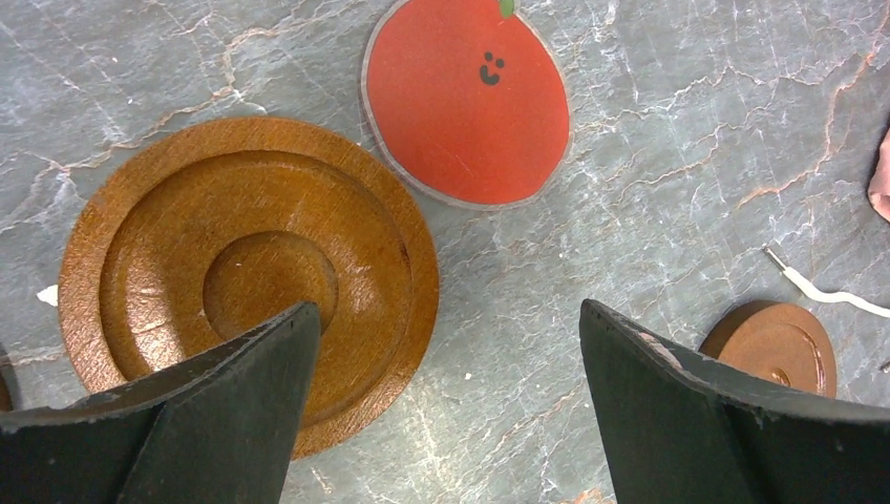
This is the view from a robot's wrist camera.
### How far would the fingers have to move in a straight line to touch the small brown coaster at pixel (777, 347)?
around 7.9 inches

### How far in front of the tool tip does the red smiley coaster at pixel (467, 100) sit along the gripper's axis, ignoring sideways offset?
around 2.9 inches

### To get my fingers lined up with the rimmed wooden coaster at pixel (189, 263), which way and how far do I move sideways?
3.0 inches to the left

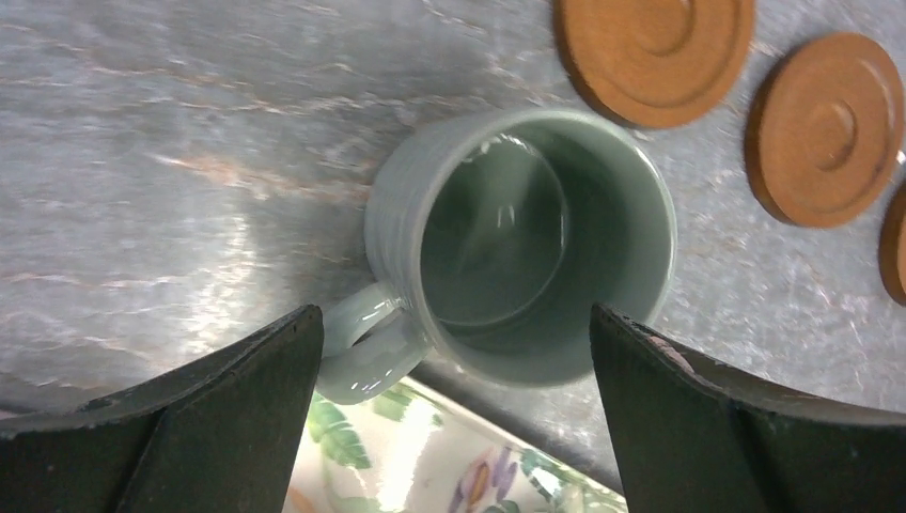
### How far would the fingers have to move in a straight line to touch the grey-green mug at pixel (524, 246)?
around 3.3 inches

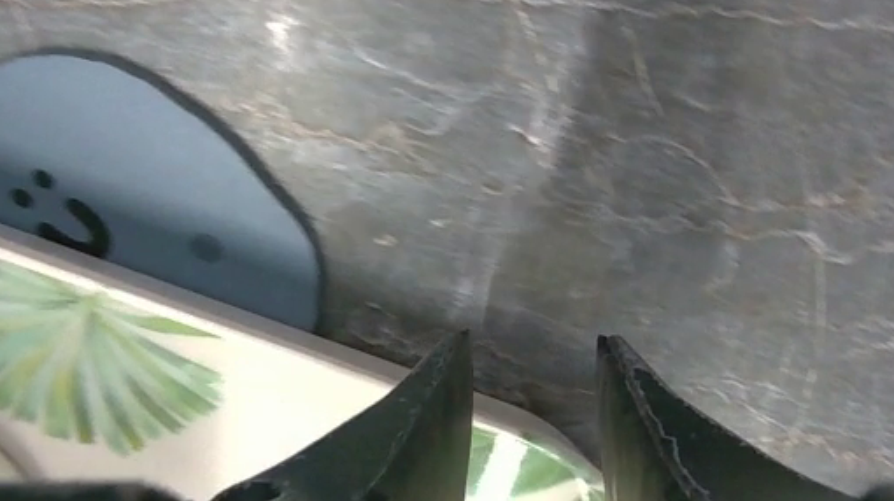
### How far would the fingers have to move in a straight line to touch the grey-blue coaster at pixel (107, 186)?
around 3.6 inches

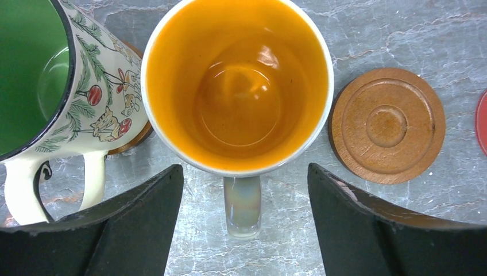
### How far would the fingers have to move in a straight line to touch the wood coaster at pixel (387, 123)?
around 6.5 inches

